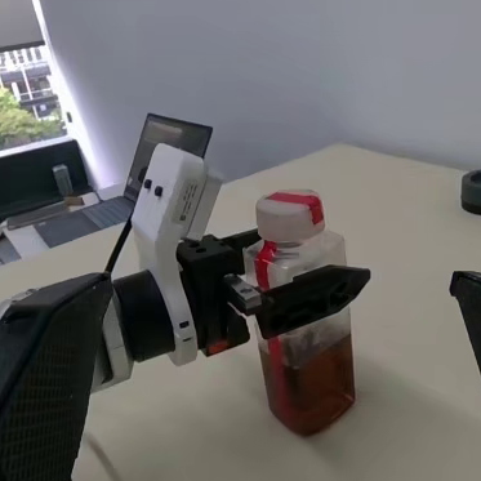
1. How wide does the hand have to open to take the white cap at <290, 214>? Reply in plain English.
roughly 1.4 inches
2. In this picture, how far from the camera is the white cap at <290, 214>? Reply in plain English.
About 10.9 inches.
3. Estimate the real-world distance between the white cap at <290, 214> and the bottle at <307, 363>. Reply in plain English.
I get 3.7 inches.
